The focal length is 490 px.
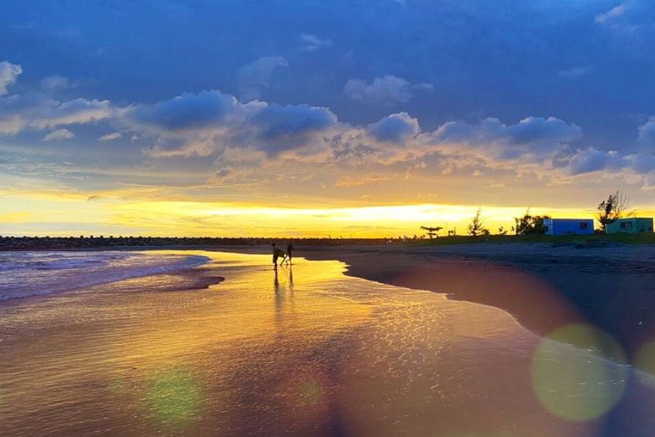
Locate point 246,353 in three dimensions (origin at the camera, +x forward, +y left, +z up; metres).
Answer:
(10.52, 1.74, -2.91)

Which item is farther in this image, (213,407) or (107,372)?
(107,372)

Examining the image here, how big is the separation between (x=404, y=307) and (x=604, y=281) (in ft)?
27.1

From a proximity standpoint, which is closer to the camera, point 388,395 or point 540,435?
point 540,435

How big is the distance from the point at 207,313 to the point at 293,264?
36.0 m

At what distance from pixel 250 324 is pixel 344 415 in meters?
7.58

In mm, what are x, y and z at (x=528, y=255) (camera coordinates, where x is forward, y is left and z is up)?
(42807, -17708, -3250)

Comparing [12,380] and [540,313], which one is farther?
[540,313]

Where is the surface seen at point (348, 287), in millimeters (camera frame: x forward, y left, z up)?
(24578, -1046, -3508)

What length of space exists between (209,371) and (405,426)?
14.0 feet

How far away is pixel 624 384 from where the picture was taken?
7.97 m

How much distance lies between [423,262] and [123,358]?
31.9 meters

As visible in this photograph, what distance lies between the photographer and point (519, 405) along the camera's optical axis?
7.10m

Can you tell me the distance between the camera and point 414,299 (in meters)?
19.2

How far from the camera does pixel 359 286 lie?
24978mm

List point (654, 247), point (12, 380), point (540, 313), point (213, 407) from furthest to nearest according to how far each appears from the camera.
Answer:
point (654, 247) → point (540, 313) → point (12, 380) → point (213, 407)

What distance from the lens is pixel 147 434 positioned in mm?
6246

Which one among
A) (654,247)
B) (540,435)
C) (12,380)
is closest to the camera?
(540,435)

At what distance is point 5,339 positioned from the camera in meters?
12.5

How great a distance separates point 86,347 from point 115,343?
65 centimetres

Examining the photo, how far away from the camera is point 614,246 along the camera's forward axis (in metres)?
44.5

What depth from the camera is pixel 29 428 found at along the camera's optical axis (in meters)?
6.54

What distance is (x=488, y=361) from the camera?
9.53 meters
